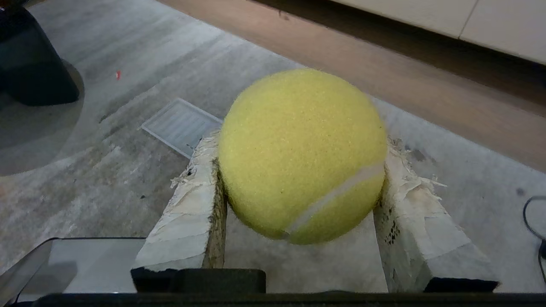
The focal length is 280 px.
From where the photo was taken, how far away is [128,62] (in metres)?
1.255

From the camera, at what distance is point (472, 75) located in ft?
3.546

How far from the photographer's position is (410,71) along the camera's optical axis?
1109mm

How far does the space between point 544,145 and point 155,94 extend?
1.406 meters

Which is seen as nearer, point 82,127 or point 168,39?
point 82,127

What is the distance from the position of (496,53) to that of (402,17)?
42.7cm

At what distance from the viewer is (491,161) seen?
848 mm

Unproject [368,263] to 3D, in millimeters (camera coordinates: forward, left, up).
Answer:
(688, -242, -273)

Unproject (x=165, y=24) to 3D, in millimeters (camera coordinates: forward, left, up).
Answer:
(1441, 564, 691)

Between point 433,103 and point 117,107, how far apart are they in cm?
120.5

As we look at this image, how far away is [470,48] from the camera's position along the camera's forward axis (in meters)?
1.179

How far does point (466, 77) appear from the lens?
3.529ft

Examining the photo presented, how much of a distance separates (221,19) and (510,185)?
142.1 cm

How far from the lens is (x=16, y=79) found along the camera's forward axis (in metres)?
1.002

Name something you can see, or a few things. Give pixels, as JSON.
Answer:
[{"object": "tennis ball", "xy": [302, 155]}]

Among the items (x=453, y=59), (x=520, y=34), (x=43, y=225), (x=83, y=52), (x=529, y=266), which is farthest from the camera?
(x=83, y=52)

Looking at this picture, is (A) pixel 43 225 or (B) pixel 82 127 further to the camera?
(B) pixel 82 127

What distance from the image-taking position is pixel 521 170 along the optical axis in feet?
2.735
